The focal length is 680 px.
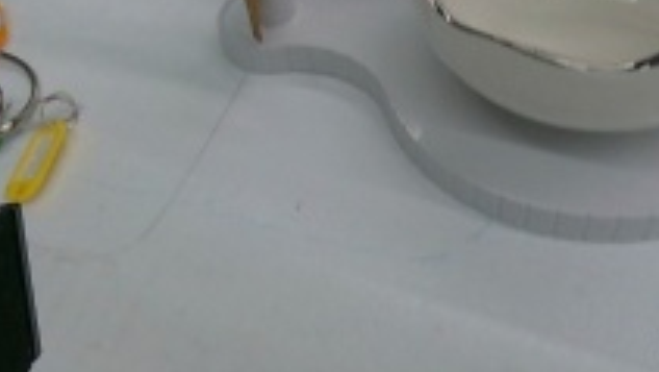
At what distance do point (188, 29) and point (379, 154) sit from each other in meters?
0.138

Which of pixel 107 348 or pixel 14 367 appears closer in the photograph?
pixel 14 367

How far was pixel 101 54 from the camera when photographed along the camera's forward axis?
356 millimetres

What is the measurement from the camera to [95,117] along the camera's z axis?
32.5 cm

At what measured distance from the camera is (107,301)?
260 millimetres

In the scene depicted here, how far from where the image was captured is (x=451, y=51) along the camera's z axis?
9.44 inches

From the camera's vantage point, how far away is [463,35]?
0.739ft

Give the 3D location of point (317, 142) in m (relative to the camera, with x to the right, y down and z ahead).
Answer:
(-0.006, -0.019, 0.297)

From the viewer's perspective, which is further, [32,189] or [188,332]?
[32,189]

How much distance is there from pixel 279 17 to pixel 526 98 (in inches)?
5.45

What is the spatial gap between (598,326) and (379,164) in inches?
4.08

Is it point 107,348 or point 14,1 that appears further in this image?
point 14,1

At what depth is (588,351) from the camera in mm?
225

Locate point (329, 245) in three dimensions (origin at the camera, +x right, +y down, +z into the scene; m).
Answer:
(-0.001, 0.023, 0.263)

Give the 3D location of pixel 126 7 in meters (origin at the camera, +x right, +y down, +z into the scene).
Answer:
(-0.115, -0.101, 0.378)

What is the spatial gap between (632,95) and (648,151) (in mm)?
50

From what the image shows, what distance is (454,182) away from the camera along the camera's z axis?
0.863ft

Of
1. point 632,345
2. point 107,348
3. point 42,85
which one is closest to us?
point 632,345

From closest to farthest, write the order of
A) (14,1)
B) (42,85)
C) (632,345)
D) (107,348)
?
(632,345) < (107,348) < (42,85) < (14,1)

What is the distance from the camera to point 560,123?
23.9cm

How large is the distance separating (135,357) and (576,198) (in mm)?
168

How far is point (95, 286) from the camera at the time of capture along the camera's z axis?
264 millimetres

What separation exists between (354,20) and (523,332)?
16.4cm
